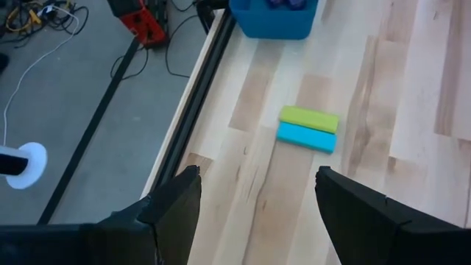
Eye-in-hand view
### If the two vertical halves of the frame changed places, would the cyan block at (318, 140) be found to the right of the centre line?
No.

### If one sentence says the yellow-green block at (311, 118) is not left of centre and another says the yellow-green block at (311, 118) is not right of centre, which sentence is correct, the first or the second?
The first.

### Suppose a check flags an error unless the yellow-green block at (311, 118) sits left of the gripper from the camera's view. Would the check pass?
No.

